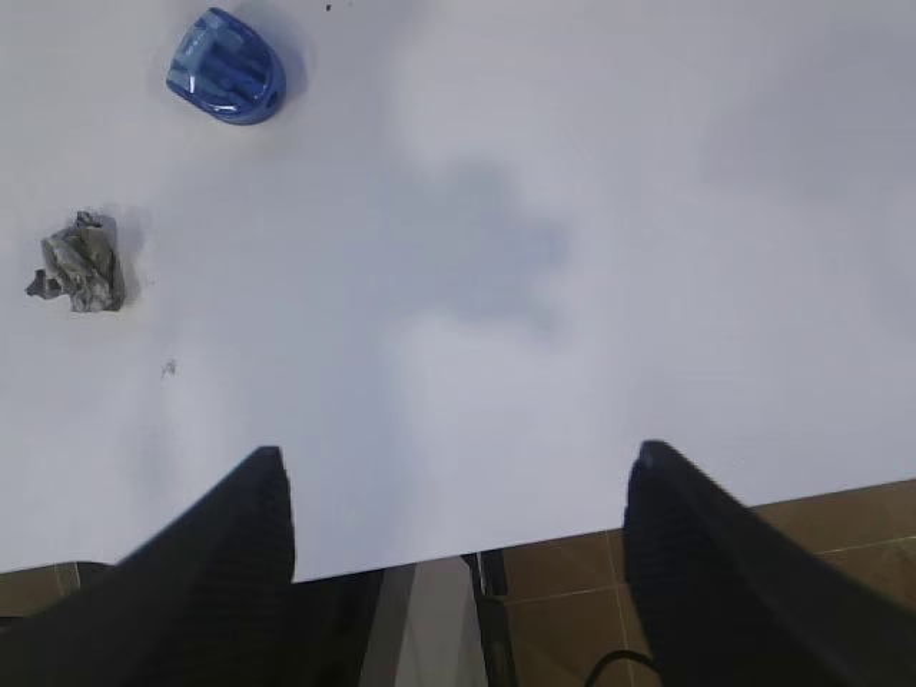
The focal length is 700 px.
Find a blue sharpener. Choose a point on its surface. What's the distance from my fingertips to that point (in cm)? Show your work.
Where the fingertips would meet: at (454, 463), depth ≈ 12.1 cm
Blue sharpener: at (226, 65), depth ≈ 26.6 cm
Ahead = object depth − fingertip depth = 26.6 − 12.1 = 14.5 cm
Right of the fingertips ≈ -8.7 cm
Down from the fingertips ≈ -12.0 cm
Total distance = √(ahead² + right² + down²) = √(14.5² + (-8.7)² + (-12.0)²) = 20.7 cm
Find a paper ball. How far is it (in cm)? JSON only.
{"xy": [83, 264], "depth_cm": 26.9}
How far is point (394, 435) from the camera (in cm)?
28.8
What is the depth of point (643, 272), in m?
0.28
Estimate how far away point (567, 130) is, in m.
0.28
